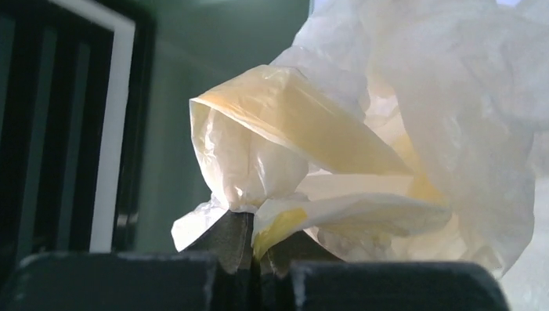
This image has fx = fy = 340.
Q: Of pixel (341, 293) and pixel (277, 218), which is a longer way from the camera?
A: pixel (277, 218)
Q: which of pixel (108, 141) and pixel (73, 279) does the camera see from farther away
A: pixel (108, 141)
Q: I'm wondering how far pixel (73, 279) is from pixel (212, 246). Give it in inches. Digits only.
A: 2.1
